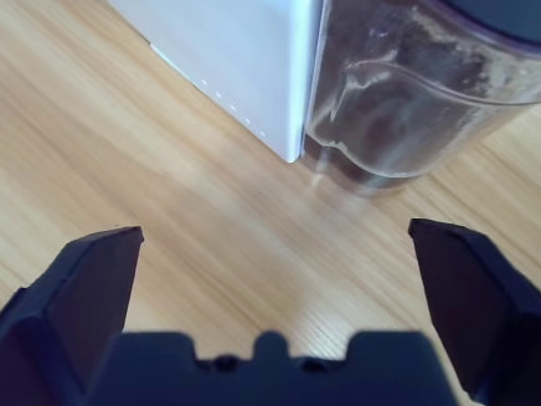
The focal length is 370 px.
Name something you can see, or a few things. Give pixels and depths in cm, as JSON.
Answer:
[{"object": "tank", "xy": [421, 104], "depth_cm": 11.2}]

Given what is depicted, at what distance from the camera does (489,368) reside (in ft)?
0.259

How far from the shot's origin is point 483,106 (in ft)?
0.330

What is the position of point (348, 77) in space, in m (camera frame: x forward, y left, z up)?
(0.125, -0.025, 0.040)

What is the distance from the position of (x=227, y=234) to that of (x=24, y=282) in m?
0.139

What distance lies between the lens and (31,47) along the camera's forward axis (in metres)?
0.266

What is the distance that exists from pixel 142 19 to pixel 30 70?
0.098 m

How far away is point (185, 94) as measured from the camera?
0.256 m

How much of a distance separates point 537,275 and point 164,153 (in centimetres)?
25.2

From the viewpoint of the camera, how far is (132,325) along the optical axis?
23.2 cm

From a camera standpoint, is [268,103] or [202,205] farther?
[202,205]

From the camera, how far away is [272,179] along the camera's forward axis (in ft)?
0.803

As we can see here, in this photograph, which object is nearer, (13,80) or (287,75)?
(287,75)

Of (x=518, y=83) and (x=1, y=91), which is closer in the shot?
(x=518, y=83)

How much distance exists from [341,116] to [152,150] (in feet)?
0.481

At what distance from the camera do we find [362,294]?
0.230 metres

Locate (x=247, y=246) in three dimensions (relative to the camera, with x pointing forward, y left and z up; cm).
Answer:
(23.8, 1.5, -2.8)

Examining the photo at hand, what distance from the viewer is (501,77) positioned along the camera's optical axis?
8.6 centimetres
